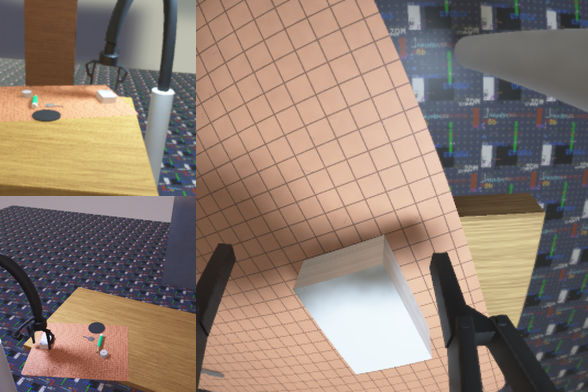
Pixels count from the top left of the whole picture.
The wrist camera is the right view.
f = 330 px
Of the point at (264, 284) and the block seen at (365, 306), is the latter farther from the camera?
No.
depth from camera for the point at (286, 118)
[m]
~0.151 m.
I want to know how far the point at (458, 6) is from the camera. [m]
~0.782 m.
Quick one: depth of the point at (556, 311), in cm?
~124.7 cm.
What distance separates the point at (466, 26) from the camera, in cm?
~80.5 cm.
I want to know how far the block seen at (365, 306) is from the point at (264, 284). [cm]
~7.2 cm.
